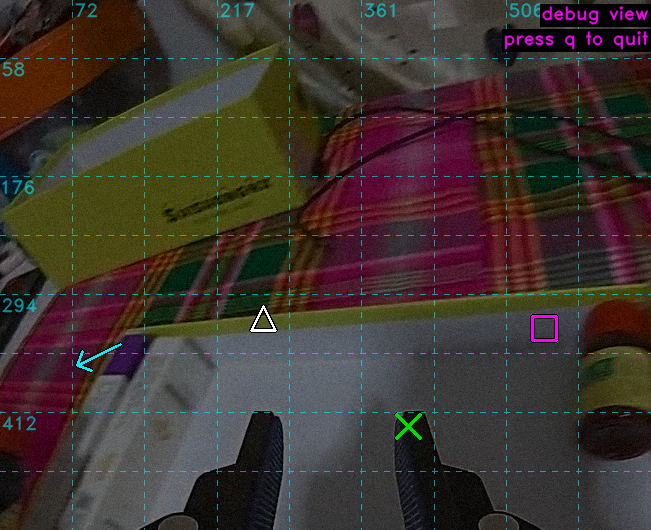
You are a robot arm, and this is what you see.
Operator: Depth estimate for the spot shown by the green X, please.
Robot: Approx. 10.8 centimetres.
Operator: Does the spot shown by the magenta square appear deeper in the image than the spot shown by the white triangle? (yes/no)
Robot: No.
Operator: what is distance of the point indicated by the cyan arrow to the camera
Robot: Approx. 36.1 centimetres.
